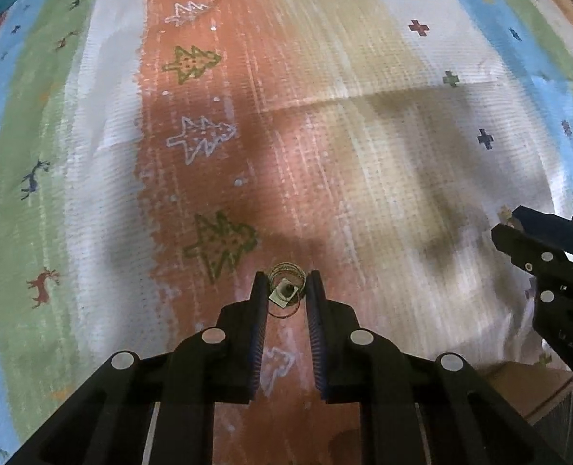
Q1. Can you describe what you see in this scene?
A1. A wrinkled cloth with soft stripes in orange, white, yellow, green and blue fills most of the view, with small star shapes printed on it. Black gripper parts come in from the bottom, with a small shiny, rounded piece between their tips. Another black part is at the right edge, and something brown is in the lower right.

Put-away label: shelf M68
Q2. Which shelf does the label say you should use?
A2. Shelf M68

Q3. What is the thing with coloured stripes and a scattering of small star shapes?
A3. It is a piece of patterned cloth.

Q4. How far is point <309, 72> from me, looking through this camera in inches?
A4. Roughly 7.0 in.

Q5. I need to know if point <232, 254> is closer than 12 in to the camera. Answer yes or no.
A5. Yes.

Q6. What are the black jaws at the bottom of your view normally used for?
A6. They are normally used for gripping and holding objects.

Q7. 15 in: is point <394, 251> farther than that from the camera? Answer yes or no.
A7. No.

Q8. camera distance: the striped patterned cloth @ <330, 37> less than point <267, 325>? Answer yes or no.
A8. No.

